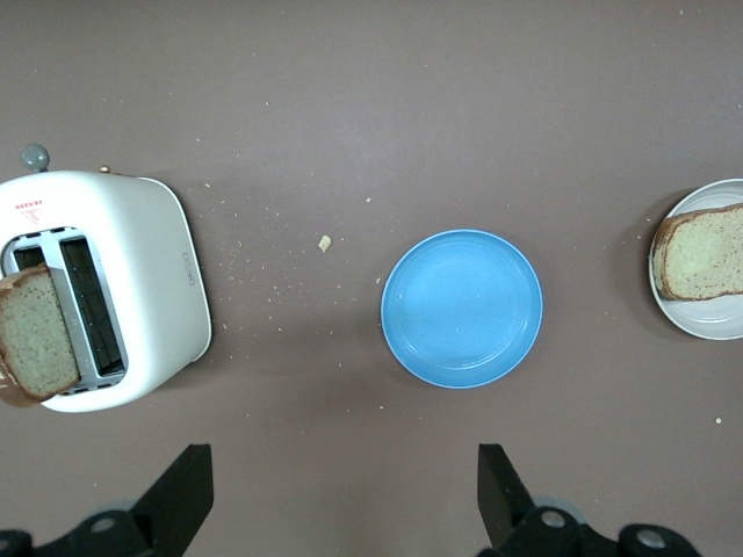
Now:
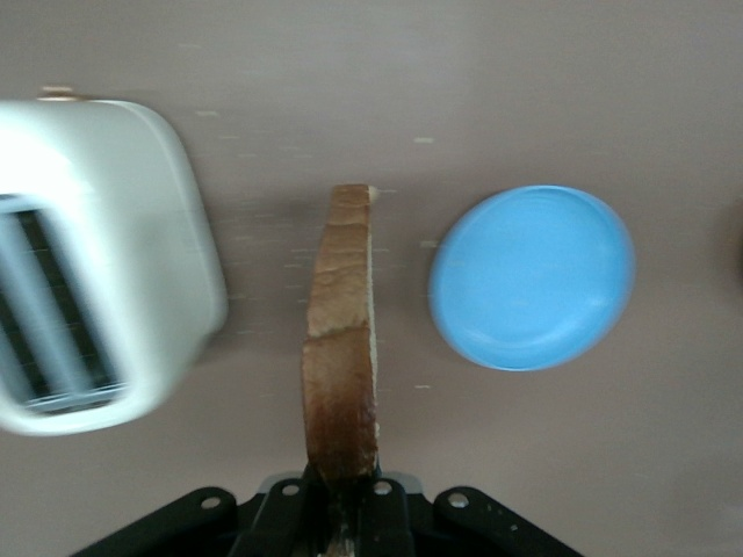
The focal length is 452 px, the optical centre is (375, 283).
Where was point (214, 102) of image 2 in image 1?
[213, 178]
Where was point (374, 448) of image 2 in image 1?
on the gripper
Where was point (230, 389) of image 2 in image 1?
[218, 407]
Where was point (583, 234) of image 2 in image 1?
[501, 269]
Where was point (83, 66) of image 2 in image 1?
[123, 157]
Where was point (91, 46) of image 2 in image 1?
[130, 144]
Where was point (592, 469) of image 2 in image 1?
[546, 490]
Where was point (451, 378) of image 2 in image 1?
[405, 398]
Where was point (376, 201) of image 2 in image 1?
[334, 247]
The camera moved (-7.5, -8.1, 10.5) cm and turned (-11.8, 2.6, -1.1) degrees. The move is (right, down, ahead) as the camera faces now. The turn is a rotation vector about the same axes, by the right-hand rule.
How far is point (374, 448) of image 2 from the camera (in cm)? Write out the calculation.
Match in image 1: it moves with the camera, so can't triangulate
Depth by eye ~ 12.6 cm
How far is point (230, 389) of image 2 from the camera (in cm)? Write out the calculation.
Match in image 1: (218, 407)
Lens distortion: small
Without the rotation = (218, 407) rotated by (11.8, -2.6, 1.1) degrees = (199, 309)
Shift in y = 309 - 389 = -80 px
Pixels from centre = 309 - 283 = 26 px
Depth = (focal length * move down - pixels from centre * move ahead) / shift = (452 * (-8.1) - 26 * 10.5) / (-80) = (-3661.2 - 273) / (-80) = -3934.2 / (-80) = 49.2 cm
